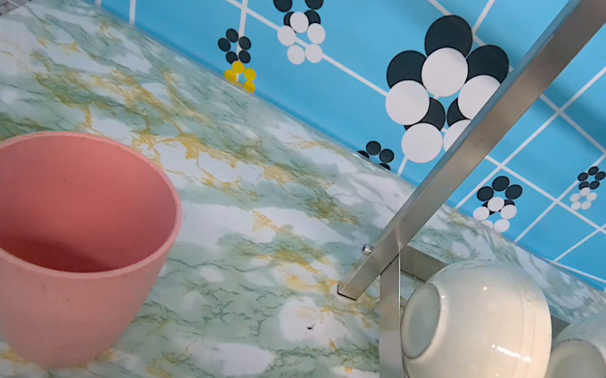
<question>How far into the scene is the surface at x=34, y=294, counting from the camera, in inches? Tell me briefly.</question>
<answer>Measured from the camera, the surface at x=34, y=294 is 7.2 inches away.</answer>
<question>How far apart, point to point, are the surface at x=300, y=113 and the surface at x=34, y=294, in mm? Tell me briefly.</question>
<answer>Measured point to point, the surface at x=300, y=113 and the surface at x=34, y=294 are 419 millimeters apart.</answer>
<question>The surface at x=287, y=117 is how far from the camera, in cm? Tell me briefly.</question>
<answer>The range from the camera to the surface at x=287, y=117 is 53.2 centimeters.</answer>
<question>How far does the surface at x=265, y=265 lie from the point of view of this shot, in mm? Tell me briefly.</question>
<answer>The surface at x=265, y=265 lies at roughly 361 millimeters from the camera.</answer>
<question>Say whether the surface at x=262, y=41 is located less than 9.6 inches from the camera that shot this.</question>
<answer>no</answer>
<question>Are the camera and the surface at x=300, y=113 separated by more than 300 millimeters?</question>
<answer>yes</answer>
